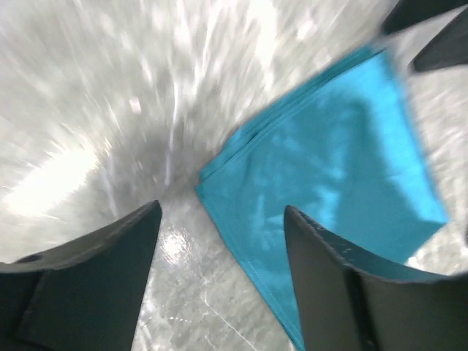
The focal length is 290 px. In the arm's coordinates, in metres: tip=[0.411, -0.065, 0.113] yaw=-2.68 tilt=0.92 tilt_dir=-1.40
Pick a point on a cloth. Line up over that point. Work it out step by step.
Cloth: pixel (332, 151)
Where the gripper would land: (184, 196)
Offset right in the image ≈ 0.152 m
Offset up in the image ≈ 0.044 m
Image right, in the arm's axes = (cos(yaw), sin(yaw)) = (cos(-2.68), sin(-2.68)) = (-0.895, -0.445)
Image up, in the arm's axes = (-sin(yaw), cos(yaw)) = (0.445, -0.895)
Move = offset right × image right + offset up × image up = 0.152 × (-0.895, -0.445) + 0.044 × (0.445, -0.895) = (-0.116, -0.107) m
Goal = tip + move = (0.411, -0.065) + (-0.116, -0.107) = (0.295, -0.172) m
Length of the move = √((-0.116)² + (-0.107)²) = 0.158 m
Lined up before the move (within 0.02 m)? 0.158 ≥ 0.02, so no
